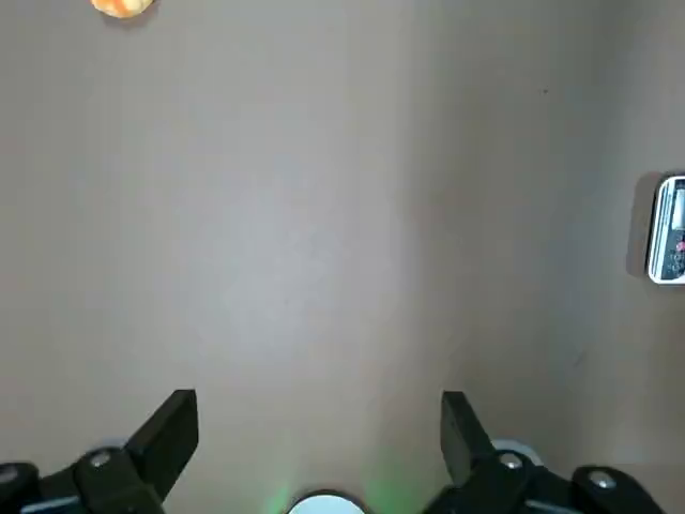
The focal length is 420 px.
Prompt: Give me the depth of the surface at (268, 291). Measure in millimetres.
Response: 614 mm.

Prompt: Work out which of the surface at (230, 437) and the surface at (333, 106) is closer to the camera.
Response: The surface at (333, 106).

Prompt: how far away is the scale at pixel (669, 230) from the surface at (268, 291)
Measure in millimetres.
Response: 568 mm.

Prompt: What's the depth of the surface at (441, 140) in this frame? Measure in millimetres.
Response: 563 mm.

